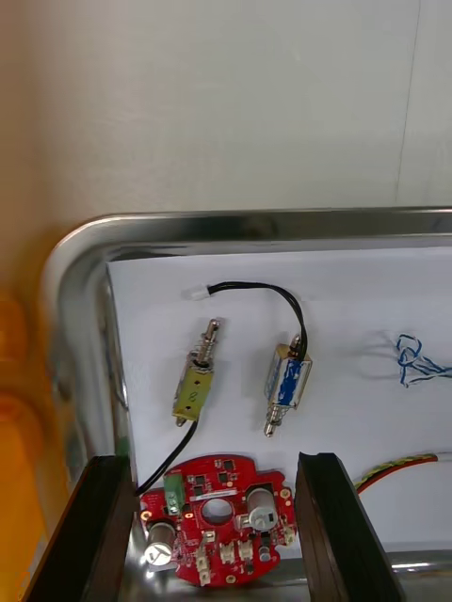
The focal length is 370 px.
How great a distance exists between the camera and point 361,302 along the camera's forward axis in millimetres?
191

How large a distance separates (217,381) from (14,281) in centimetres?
11.4

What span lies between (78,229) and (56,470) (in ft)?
0.495

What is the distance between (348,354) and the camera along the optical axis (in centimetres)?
19.9

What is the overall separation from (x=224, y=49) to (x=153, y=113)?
4.0 centimetres

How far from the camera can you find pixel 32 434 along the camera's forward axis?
0.655 feet

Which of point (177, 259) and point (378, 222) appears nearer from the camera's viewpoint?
point (378, 222)

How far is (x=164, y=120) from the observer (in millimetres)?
161

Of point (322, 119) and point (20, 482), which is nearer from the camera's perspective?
point (322, 119)

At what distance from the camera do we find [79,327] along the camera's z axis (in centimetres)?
16.6

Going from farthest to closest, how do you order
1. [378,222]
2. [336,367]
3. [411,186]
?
[336,367]
[411,186]
[378,222]

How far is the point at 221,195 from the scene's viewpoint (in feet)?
0.564

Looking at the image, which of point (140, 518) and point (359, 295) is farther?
point (140, 518)

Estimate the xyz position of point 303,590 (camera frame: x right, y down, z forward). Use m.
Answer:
(0.056, 0.195, 0.238)

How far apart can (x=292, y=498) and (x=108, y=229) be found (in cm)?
18.8

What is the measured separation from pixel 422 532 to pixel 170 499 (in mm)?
174

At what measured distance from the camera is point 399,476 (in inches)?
8.99

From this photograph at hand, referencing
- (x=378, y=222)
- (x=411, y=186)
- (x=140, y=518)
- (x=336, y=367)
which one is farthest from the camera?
(x=140, y=518)

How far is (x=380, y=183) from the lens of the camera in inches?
6.88

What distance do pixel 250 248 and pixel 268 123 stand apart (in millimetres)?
56

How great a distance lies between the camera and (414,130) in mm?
169

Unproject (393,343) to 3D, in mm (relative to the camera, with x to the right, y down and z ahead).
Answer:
(95, 28, 199)

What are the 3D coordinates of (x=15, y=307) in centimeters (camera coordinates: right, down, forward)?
(-9.8, 0.7, 17.9)
